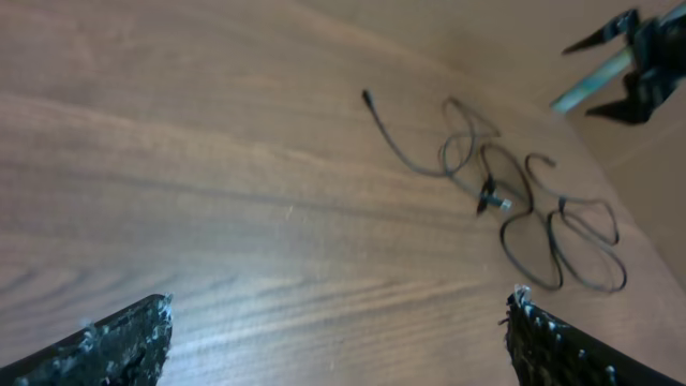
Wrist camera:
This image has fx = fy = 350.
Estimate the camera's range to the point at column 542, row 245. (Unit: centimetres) 58.5 cm.
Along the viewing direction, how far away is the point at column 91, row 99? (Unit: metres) Roughly 0.337 m from the viewpoint.
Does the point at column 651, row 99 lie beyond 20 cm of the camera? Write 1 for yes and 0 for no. 1
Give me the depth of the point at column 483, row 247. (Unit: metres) Estimated at 0.506 m.
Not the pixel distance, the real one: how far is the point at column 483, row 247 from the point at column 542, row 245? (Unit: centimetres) 15.5 cm or so.
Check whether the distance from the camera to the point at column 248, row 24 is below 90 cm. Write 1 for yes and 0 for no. 1
